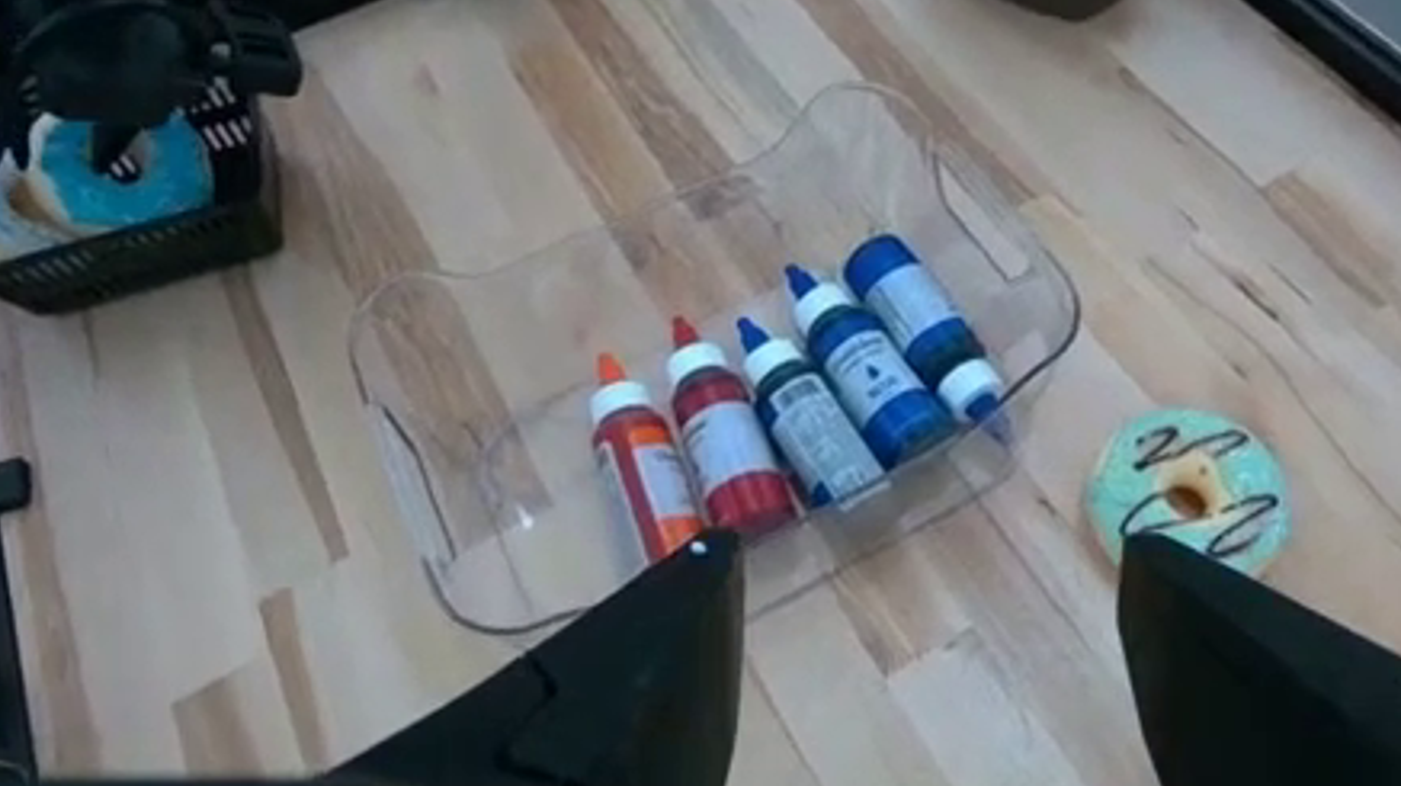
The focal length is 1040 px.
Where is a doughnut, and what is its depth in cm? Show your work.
Pixel: (1191, 486)
Endpoints: (1092, 480), (1284, 498)
Size in the image = √((1284 - 1092)² + (498 - 480)²) = 193 px
Physical size ≈ 7.9 cm
Distance from the camera = focal length × physical size / size in the image = 1040 × 7.9 / 193 = 42.6 cm
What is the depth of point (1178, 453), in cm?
44.5
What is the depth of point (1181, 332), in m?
0.513
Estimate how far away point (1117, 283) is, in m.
0.531
